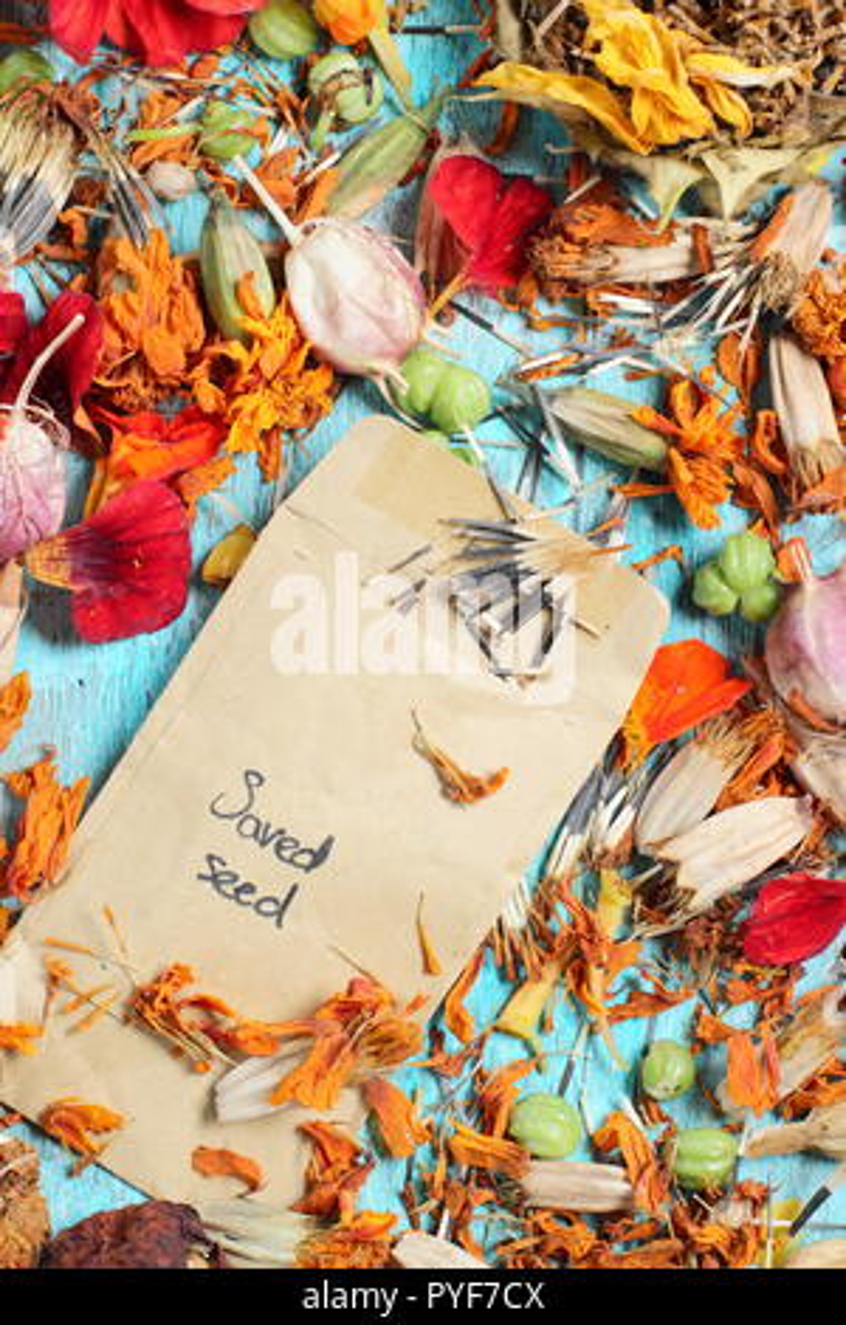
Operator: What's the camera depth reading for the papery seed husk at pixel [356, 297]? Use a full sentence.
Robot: The depth at the papery seed husk at pixel [356, 297] is 0.451 m.
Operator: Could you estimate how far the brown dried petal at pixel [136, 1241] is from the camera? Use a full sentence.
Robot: The depth of the brown dried petal at pixel [136, 1241] is 0.438 m.
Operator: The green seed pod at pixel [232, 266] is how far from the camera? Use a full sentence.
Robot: The depth at the green seed pod at pixel [232, 266] is 0.452 m.
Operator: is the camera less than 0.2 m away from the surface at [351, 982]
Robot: Nope
